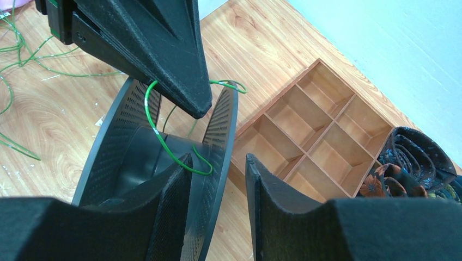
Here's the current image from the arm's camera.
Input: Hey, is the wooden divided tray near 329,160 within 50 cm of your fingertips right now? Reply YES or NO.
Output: YES
